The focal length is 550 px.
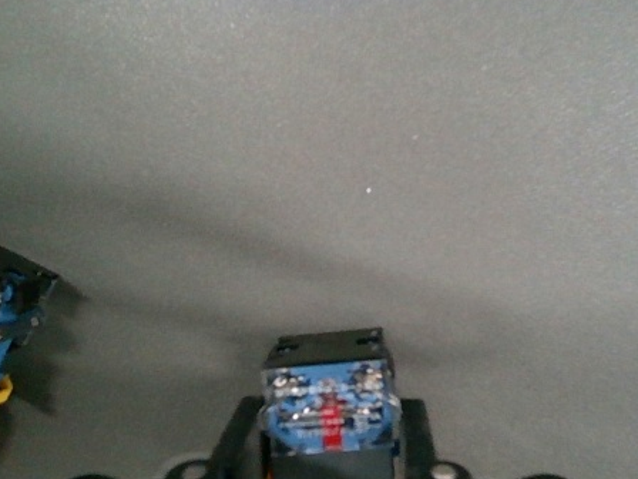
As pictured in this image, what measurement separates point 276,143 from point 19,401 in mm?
115

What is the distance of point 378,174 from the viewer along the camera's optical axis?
160 mm

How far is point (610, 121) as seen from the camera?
15.2 centimetres

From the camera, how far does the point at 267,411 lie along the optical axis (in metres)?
0.142

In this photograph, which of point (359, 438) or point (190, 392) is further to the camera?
point (190, 392)

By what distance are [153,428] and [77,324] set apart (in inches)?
1.57

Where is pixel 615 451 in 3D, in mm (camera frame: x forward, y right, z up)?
(164, 93, -66)

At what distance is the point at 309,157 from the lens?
0.161m

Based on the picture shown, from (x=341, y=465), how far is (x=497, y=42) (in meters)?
0.123

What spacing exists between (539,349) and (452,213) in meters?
0.050

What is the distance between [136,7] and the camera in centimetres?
15.9

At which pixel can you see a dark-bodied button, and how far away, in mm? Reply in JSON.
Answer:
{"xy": [326, 415], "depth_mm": 140}

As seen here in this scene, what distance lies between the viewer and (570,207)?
0.513 ft

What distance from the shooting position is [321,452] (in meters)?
0.140

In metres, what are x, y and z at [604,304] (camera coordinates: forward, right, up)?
(0.159, 0.086, -0.019)

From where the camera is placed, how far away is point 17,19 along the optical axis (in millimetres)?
163

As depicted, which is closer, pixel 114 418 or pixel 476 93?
pixel 476 93
